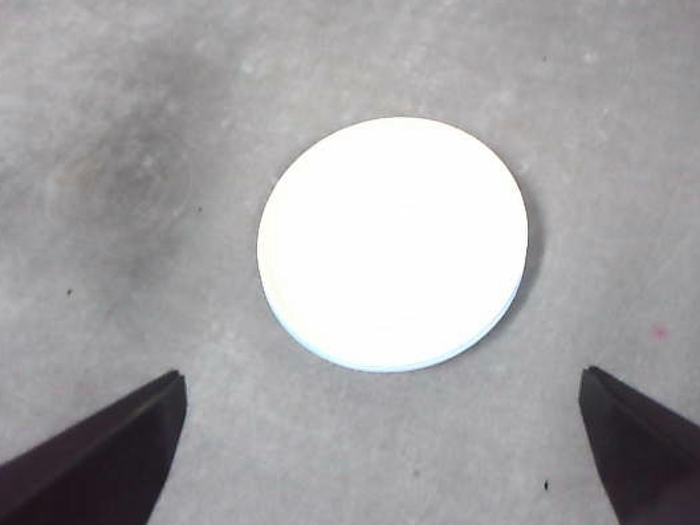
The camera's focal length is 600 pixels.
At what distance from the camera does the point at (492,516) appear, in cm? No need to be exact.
37

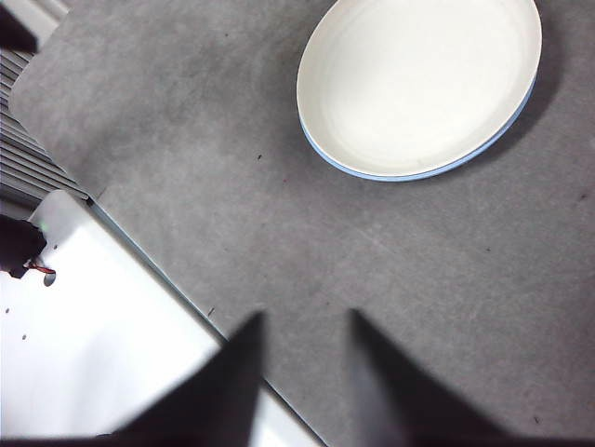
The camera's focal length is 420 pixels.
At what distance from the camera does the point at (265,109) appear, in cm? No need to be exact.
44

